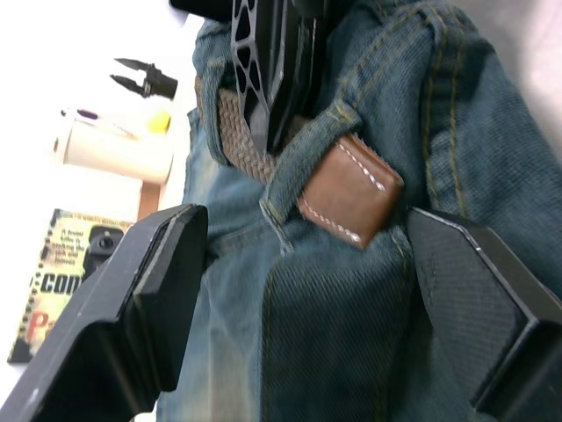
1. Quick one: depth of point (372, 254)? In cm, please. Roughly is fine.
10 cm
2. Distance of point (377, 342) from the lens? In cm, please. Roughly is fine.
9 cm
3. how far away is point (355, 277) from the camera in this shot
In cm, please. Roughly is fine.
9 cm
4. depth from camera for point (265, 331)
In cm, please. Roughly is fine.
8 cm
5. From where this photo was taken, how far away is point (240, 54)? In cm, please. Roughly is fine.
13 cm
6. Next, the distance between point (372, 254) and point (240, 54). In cm, please. Roughly is fine.
9 cm
7. What's the camera's distance to point (432, 294)? In cm, please. Roughly is fine.
8 cm
